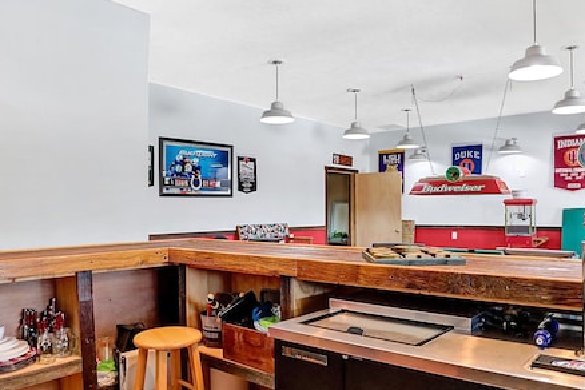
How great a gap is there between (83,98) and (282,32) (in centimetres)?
149

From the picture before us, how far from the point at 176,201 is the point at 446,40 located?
123 inches

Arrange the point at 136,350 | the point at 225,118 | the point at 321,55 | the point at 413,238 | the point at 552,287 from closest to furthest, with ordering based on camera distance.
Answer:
the point at 552,287, the point at 136,350, the point at 321,55, the point at 225,118, the point at 413,238

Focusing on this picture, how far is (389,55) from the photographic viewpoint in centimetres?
405

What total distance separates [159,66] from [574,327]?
157 inches

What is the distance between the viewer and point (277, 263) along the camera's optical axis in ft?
5.99

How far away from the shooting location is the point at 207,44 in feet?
12.6

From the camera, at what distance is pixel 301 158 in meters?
6.76

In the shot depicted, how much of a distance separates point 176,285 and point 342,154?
5.36 metres

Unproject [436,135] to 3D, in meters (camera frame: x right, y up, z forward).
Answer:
(2.32, 0.95, 7.47)

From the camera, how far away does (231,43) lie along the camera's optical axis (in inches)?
149

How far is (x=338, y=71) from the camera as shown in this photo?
14.8ft

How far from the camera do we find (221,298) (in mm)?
2365

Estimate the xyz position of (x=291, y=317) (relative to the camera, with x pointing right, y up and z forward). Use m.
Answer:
(0.00, -0.48, 1.80)

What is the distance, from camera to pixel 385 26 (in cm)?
342

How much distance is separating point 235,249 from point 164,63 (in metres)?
2.68

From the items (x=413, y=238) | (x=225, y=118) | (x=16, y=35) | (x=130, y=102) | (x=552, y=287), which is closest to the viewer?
(x=552, y=287)

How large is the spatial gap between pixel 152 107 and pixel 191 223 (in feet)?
4.26

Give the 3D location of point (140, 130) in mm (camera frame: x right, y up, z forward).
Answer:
(-1024, 434, 3236)

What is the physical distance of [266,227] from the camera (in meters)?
6.10

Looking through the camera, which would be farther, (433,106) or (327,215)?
(327,215)
